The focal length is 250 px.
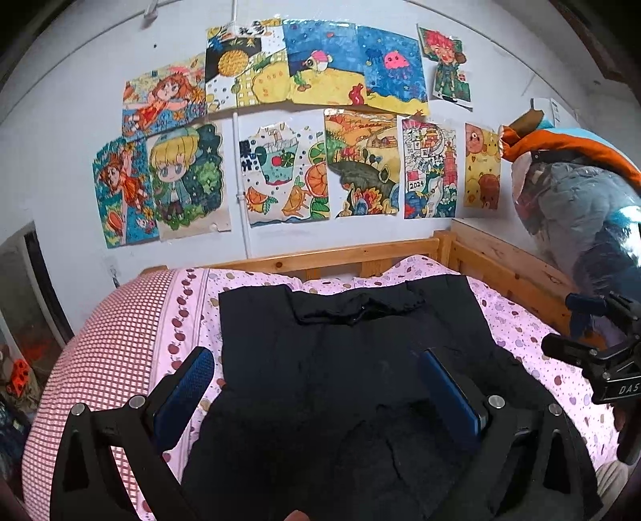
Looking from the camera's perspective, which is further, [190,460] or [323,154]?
[323,154]

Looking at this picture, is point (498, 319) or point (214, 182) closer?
point (498, 319)

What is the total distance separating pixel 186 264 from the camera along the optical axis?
750mm

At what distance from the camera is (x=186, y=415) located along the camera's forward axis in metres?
0.078

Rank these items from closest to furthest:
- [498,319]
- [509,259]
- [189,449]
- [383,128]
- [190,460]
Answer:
[190,460] < [189,449] < [498,319] < [509,259] < [383,128]

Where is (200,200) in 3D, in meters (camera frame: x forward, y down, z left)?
(0.677, -0.241, 0.360)

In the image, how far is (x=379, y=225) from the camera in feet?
2.740

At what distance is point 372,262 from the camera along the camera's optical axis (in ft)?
2.678

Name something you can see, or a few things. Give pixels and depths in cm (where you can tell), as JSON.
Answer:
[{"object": "red-checked cover", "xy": [100, 361]}, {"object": "pink patterned bed sheet", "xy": [520, 320], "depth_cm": 39.0}, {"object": "large black garment", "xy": [352, 348], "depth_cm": 33.9}]

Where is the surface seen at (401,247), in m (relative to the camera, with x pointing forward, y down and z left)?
(0.812, -0.106, -0.292)

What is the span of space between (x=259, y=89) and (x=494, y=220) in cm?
105.3

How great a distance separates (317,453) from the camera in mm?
228

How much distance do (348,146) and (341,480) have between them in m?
0.809

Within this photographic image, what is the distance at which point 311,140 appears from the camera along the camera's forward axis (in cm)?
67.1

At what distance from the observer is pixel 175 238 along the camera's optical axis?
0.704 m

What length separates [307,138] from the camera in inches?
26.24

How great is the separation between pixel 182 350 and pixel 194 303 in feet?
0.338

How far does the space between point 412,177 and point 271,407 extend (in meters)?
0.825
